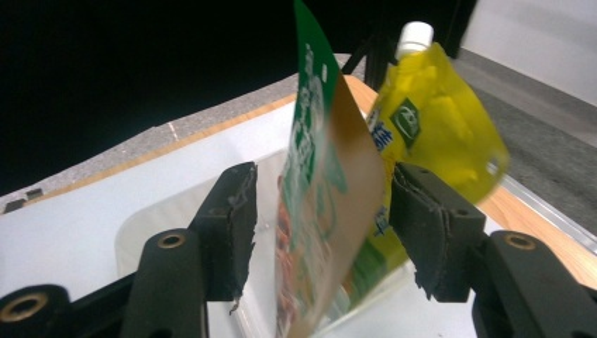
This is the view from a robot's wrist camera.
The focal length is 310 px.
Q: How far is the yellow pouch @ 437,120 away from the spot at 521,124? Roughly is fine. Answer in a sentence.
A: It's about 1.5 m.
Q: From where the camera is, is the yellow pouch @ 437,120 the more distant one compared to the spot at 261,33? (Y/N)
A: N.
Q: delta depth the spot at 180,154 vs the spot at 396,210? Roughly is fine. Tell me briefly.
A: Something like 0.3 m.
Q: Depth to the spot at 521,124, please. Roughly is fine. Tell me briefly.
A: Maybe 1.3 m.
